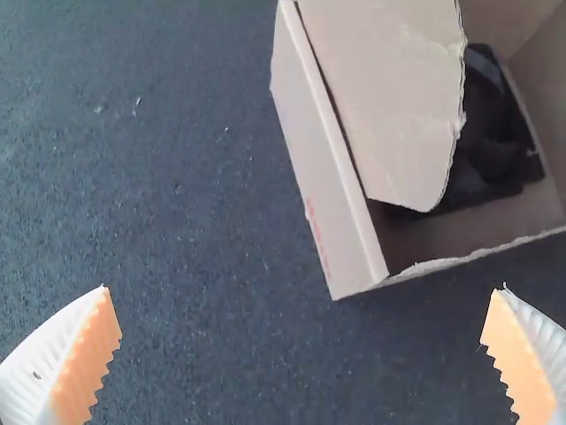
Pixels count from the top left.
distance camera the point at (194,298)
24.1 centimetres
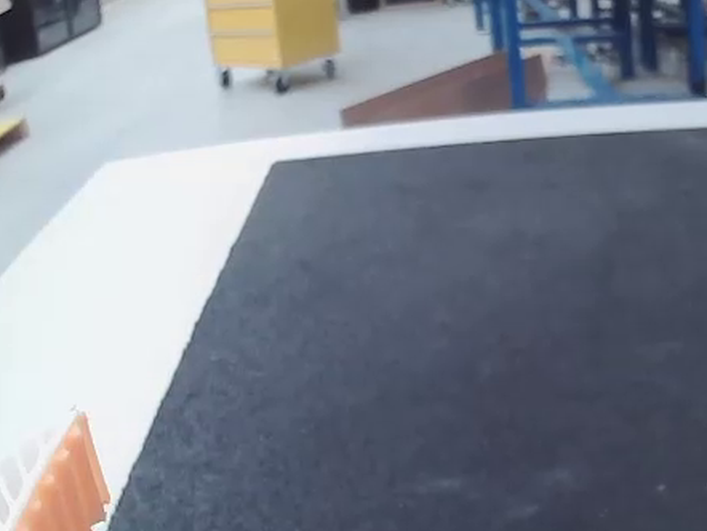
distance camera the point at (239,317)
64.0 centimetres
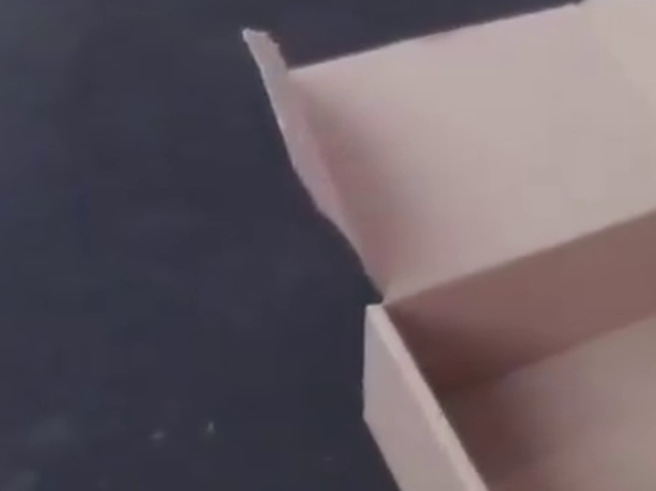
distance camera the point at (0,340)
50.4 centimetres
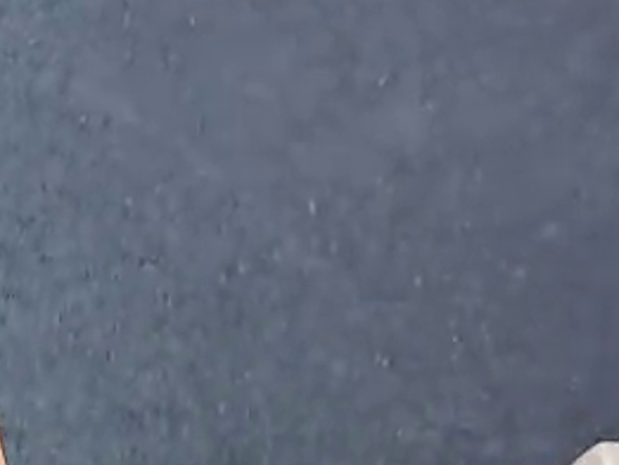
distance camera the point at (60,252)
29.0 centimetres
